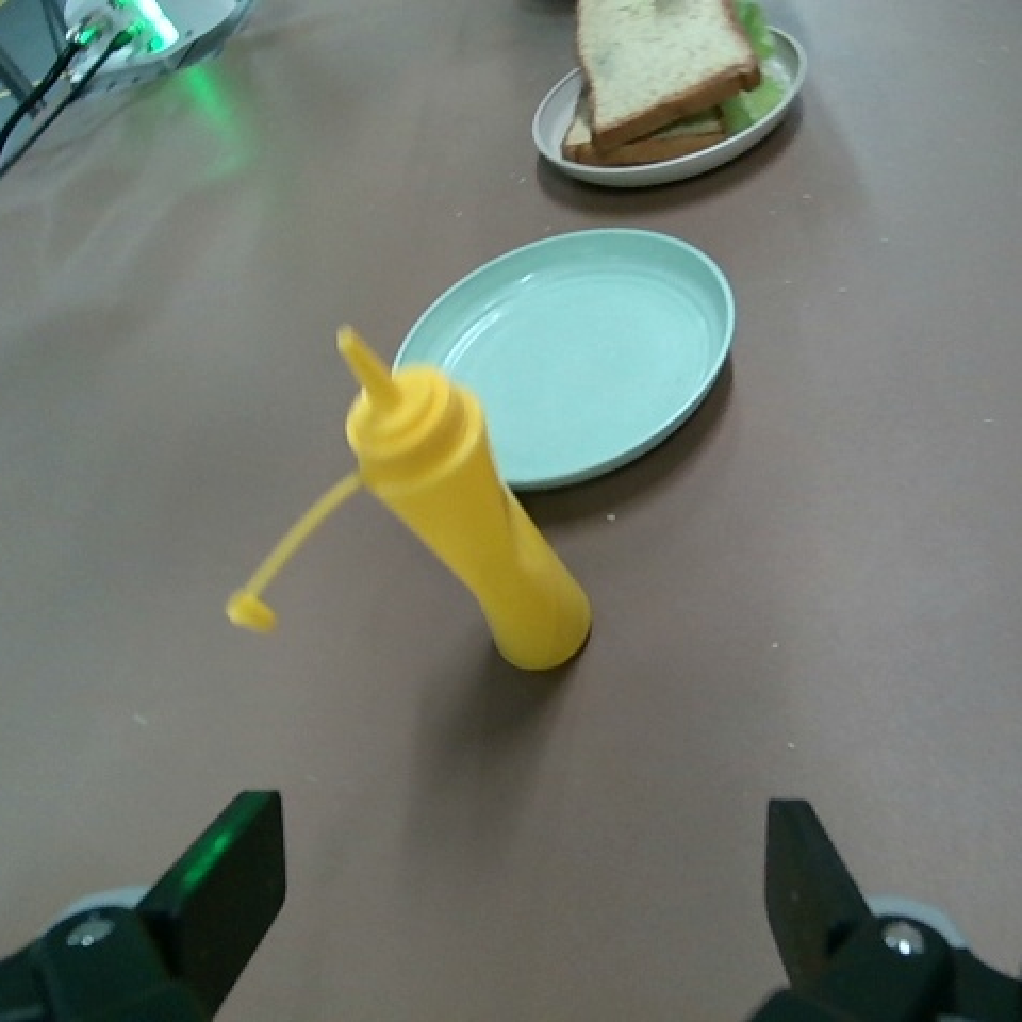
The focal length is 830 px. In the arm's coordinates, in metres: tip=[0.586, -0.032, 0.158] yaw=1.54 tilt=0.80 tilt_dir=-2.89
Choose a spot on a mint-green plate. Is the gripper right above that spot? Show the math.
Mint-green plate: pixel (588, 339)
Going straight down, the gripper lands at: (680, 942)
Gap right in the image ≈ -0.027 m
Gap up in the image ≈ 0.316 m
Image right, in the arm's axes = (cos(yaw), sin(yaw)) = (cos(1.54), sin(1.54)) = (0.031, 1.000)
Image up, in the arm's axes = (-sin(yaw), cos(yaw)) = (-1.000, 0.031)
Move = gap right × image right + gap up × image up = -0.027 × (0.031, 1.000) + 0.316 × (-1.000, 0.031) = (-0.317, -0.017) m
Goal = tip + move = (0.586, -0.032) + (-0.317, -0.017) = (0.269, -0.049) m
Length of the move = √((-0.317)² + (-0.017)²) = 0.317 m
Lined up (within 0.02 m)? 0.317 ≥ 0.02, so no
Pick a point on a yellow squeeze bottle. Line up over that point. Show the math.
Yellow squeeze bottle: pixel (414, 426)
Going straight down, the gripper lands at: (680, 942)
Gap right in the image ≈ -0.045 m
Gap up in the image ≈ 0.125 m
Image right, in the arm's axes = (cos(yaw), sin(yaw)) = (cos(1.54), sin(1.54)) = (0.031, 1.000)
Image up, in the arm's axes = (-sin(yaw), cos(yaw)) = (-1.000, 0.031)
Move = gap right × image right + gap up × image up = -0.045 × (0.031, 1.000) + 0.125 × (-1.000, 0.031) = (-0.126, -0.041) m
Goal = tip + move = (0.586, -0.032) + (-0.126, -0.041) = (0.460, -0.073) m
Length of the move = √((-0.126)² + (-0.041)²) = 0.133 m
Lined up before the move (within 0.02 m)? 0.133 ≥ 0.02, so no
